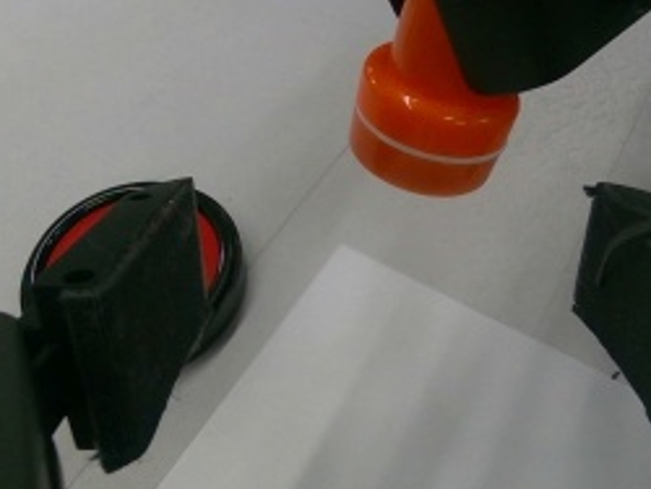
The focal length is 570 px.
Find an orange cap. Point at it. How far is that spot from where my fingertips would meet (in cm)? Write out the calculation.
Where the fingertips would meet: at (379, 246), depth ≈ 10.8 cm
Orange cap: at (428, 128), depth ≈ 8.3 cm
Forward = object depth − fingertip depth = 8.3 − 10.8 = -2.5 cm
Right of the fingertips ≈ 0.6 cm
Down from the fingertips ≈ -1.6 cm
Total distance = √(forward² + right² + down²) = √((-2.5)² + 0.6² + (-1.6)²) = 3.0 cm
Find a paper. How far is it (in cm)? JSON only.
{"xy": [417, 451], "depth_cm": 15.7}
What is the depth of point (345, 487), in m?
0.153
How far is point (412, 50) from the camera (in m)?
0.081
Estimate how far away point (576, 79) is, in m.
0.238
